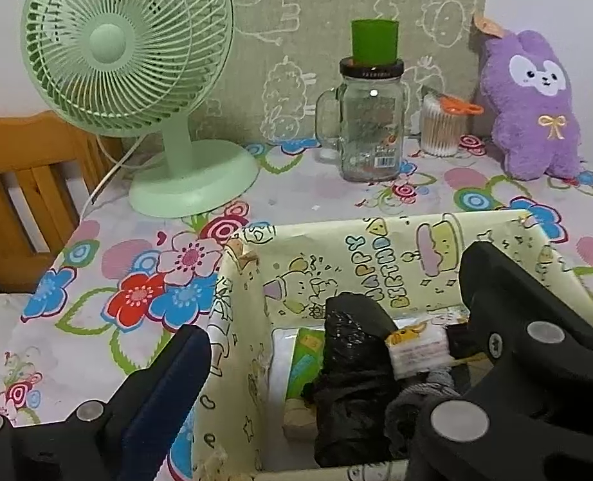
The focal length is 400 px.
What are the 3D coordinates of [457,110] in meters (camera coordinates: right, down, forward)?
(0.191, -0.158, 0.429)

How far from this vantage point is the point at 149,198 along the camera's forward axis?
447 millimetres

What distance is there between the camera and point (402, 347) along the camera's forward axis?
0.180m

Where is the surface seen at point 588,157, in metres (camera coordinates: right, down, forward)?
(0.526, -0.150, 0.567)

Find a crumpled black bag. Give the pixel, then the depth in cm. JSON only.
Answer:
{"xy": [350, 381], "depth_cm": 19.3}

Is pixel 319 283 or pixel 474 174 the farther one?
pixel 474 174

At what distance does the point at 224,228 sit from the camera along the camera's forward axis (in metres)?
0.410

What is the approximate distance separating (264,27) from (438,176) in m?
0.306

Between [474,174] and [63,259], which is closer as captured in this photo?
[63,259]

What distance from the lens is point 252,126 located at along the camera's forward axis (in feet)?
1.857

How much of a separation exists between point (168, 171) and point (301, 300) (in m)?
0.299

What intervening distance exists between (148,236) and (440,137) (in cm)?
38.1

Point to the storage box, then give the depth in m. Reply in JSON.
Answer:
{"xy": [350, 252], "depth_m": 0.238}

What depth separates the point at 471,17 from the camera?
1.470 ft

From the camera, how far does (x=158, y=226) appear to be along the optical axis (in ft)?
1.390

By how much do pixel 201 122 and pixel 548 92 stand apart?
1.600ft

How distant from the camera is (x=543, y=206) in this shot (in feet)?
1.266

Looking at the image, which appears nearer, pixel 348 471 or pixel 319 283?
pixel 348 471

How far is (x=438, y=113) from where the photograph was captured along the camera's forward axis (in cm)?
46.2
